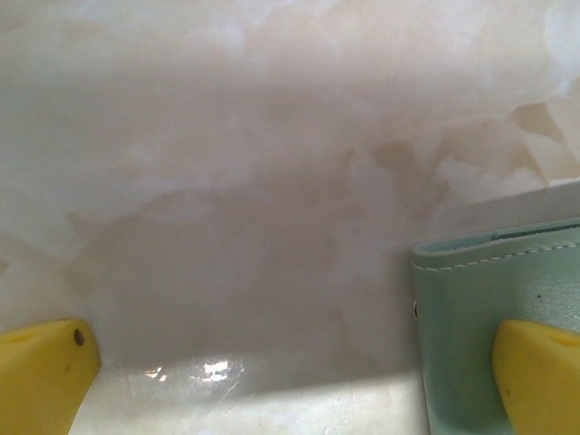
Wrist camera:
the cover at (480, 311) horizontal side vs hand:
Right.
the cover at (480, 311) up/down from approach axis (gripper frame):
0.7cm up.
